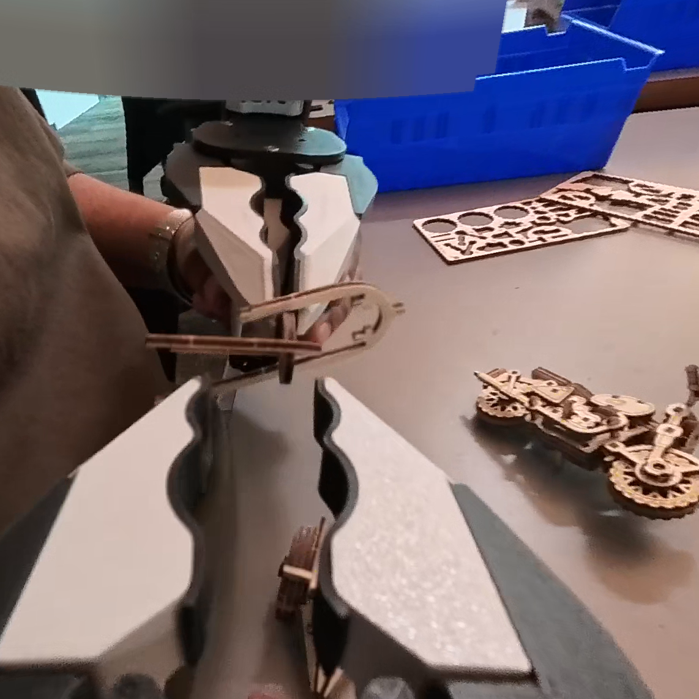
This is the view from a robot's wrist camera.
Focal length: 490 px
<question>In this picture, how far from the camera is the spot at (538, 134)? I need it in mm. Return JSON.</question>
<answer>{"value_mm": 588}</answer>
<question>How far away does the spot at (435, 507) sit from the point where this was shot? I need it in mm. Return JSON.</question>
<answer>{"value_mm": 88}</answer>
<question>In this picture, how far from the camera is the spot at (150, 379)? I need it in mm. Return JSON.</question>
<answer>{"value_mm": 270}</answer>
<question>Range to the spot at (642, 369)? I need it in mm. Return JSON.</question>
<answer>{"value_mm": 354}</answer>
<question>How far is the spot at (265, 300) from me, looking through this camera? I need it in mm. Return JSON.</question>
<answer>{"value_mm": 154}</answer>
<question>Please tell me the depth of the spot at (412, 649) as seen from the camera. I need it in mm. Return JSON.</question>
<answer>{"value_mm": 62}</answer>
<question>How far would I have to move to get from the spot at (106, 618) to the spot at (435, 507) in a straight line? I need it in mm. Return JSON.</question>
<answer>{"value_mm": 57}</answer>
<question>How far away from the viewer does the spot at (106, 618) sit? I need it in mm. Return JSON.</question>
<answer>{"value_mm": 58}</answer>
